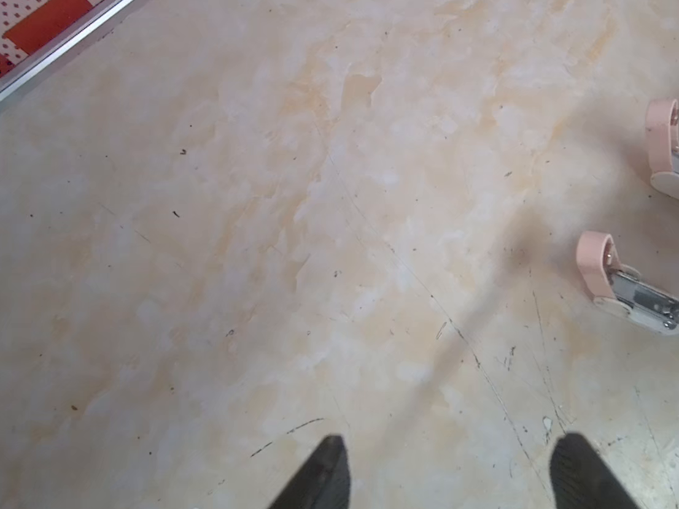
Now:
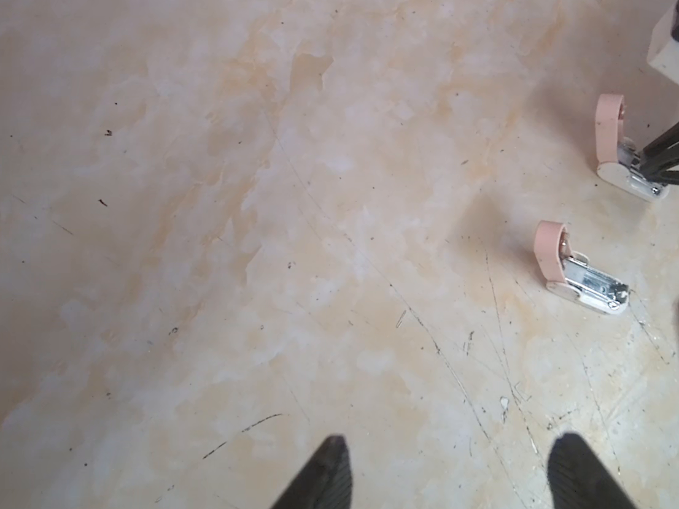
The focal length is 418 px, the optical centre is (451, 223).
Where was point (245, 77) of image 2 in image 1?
[301, 98]
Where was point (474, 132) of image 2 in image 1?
[519, 143]
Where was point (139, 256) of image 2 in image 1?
[203, 263]
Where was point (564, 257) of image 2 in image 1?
[611, 270]
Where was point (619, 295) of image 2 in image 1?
[676, 314]
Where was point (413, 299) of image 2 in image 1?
[454, 311]
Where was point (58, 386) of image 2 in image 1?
[132, 379]
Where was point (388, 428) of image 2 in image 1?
[426, 441]
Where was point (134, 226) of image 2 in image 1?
[201, 235]
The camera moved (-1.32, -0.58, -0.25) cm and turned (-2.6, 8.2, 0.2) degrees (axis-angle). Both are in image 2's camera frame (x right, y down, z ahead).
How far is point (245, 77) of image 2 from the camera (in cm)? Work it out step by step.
Same point in image 1: (301, 98)
Lens distortion: small, but non-square pixels can throw off triangulation
Depth ~ 32.0 cm
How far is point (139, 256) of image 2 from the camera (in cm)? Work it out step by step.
Same point in image 1: (203, 263)
Lens distortion: small
Corrected for the turn = (203, 263) rotated by (2.6, -8.2, -0.2) degrees = (115, 248)
Parallax in x = 115 - 139 = -24 px
Pixels from centre = 115 - 451 = -336 px
Depth = (focal length * move right - pixels from centre * move ahead) / parallax = (418 * (-1.32) - (-336) * (-0.25)) / (-24) = (-551.76 - 84) / (-24) = -635.76 / (-24) = 26.5 cm
